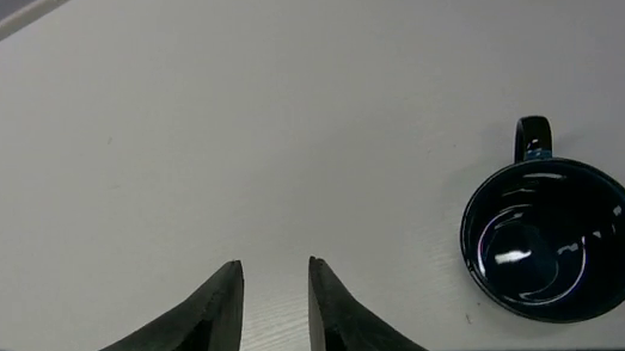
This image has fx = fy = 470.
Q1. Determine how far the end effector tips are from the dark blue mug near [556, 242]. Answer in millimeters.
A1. 241 mm

